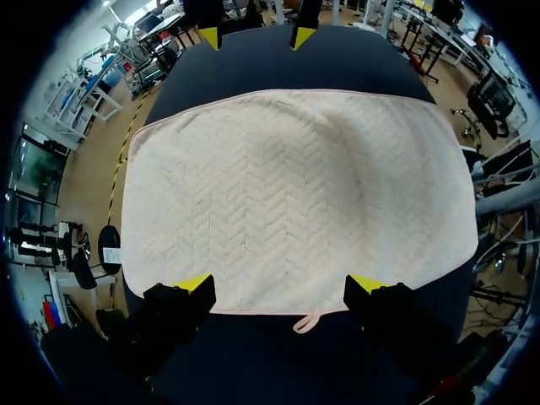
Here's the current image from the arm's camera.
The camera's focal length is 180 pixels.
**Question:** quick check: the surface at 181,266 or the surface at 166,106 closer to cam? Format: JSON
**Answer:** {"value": "surface at 181,266"}

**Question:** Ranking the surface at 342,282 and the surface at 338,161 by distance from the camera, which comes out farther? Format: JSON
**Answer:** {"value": "surface at 338,161"}

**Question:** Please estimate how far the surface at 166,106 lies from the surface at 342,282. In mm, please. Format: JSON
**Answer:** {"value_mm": 468}

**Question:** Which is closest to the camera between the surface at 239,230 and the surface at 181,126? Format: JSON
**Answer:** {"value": "surface at 239,230"}

